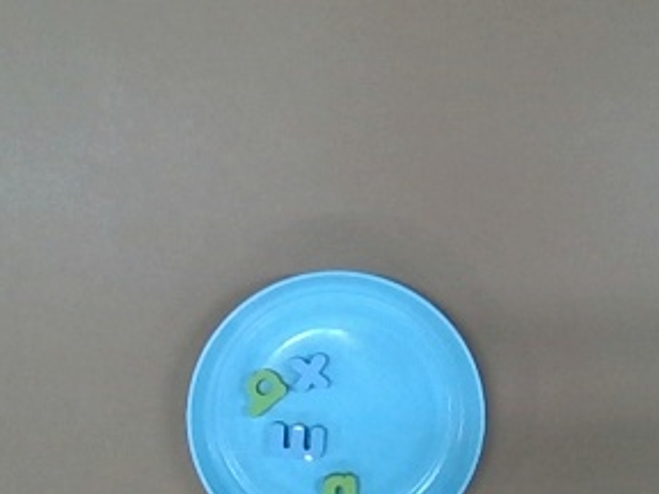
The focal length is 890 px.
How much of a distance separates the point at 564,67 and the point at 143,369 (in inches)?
13.96

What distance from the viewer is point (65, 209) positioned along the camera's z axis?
61.2cm

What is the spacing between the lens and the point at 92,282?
0.612 m

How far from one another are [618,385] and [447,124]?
0.218 metres

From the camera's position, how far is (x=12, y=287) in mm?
612

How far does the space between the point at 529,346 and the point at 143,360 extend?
268 mm

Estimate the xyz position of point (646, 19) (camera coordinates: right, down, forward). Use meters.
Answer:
(0.216, -0.154, 0.609)

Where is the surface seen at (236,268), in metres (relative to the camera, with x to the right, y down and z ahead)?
(-0.063, 0.016, 0.612)

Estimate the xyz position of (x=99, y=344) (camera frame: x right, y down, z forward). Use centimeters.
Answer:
(-15.8, 6.8, 61.2)

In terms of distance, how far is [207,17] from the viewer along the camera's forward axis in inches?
24.02

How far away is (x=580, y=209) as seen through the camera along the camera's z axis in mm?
610

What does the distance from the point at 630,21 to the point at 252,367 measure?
0.349 metres

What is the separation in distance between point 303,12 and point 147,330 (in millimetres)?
240

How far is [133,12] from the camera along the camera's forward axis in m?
0.610

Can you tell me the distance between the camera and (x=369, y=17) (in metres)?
0.610

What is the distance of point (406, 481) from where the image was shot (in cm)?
60.6

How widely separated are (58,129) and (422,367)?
0.294 metres

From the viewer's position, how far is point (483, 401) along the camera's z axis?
58.5cm
